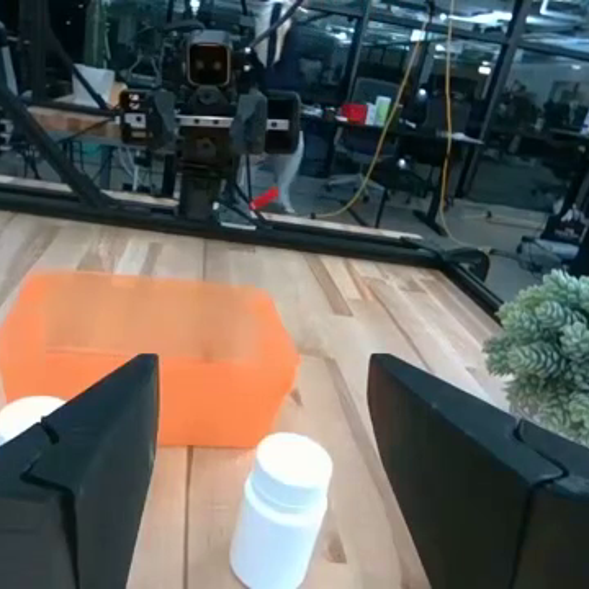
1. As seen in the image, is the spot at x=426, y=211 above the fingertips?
Yes
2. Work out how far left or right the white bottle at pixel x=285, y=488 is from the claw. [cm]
Right: 1.5 centimeters
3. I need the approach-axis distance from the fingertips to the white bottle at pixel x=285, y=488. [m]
~0.090 meters
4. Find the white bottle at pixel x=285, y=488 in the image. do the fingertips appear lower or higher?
Higher
